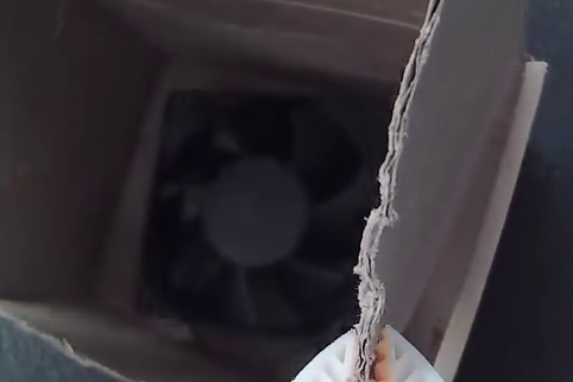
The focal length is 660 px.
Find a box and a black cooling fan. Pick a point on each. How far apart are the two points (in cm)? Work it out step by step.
Box: at (89, 31), depth: about 22.4 cm
Black cooling fan: at (264, 198), depth: about 25.0 cm
Offset across the image: about 9.6 cm
Depth offset = 25.0 - 22.4 = 2.6 cm
Straight-line distance = sqrt(offset across the image^2 + depth offset^2) = sqrt(9.6^2 + 2.6^2) = 9.9 cm
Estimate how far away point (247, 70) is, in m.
0.27
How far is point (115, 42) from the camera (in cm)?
24.1
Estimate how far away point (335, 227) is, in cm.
24.6
